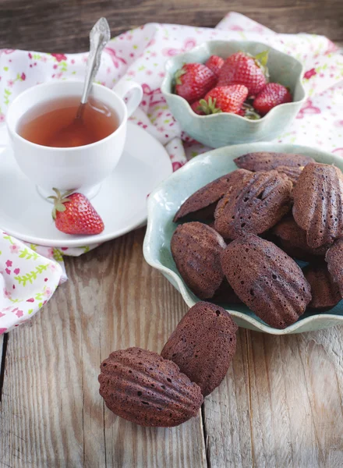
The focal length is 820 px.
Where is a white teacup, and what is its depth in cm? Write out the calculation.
Location: (78, 157)
Endpoints: (23, 171), (142, 92)
Span in the image = √((142 − 23)² + (171 − 92)²) = 143 px
Physical span ≈ 11.2 cm
Depth = focal length × physical span / span in the image = 820 × 11.2 / 143 = 64.2 cm
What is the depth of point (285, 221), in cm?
58.8
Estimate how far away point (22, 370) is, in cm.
57.4
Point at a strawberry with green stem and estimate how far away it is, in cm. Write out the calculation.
Location: (76, 214)
Endpoints: (48, 196), (100, 232)
Span in the image = √((100 − 48)² + (232 − 196)²) = 63 px
Physical span ≈ 4.8 cm
Depth = focal length × physical span / span in the image = 820 × 4.8 / 63 = 62.5 cm
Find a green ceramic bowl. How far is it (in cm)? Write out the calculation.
Location: (231, 122)
Endpoints: (167, 103), (305, 92)
Span in the image = √((305 − 167)² + (103 − 92)²) = 138 px
Physical span ≈ 11.8 cm
Depth = focal length × physical span / span in the image = 820 × 11.8 / 138 = 70.1 cm
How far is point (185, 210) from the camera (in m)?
0.618
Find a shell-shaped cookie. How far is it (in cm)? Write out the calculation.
Location: (147, 388)
Endpoints: (100, 369), (198, 410)
Span in the image = √((198 − 100)² + (410 − 369)²) = 106 px
Physical span ≈ 6.7 cm
Depth = focal length × physical span / span in the image = 820 × 6.7 / 106 = 51.8 cm
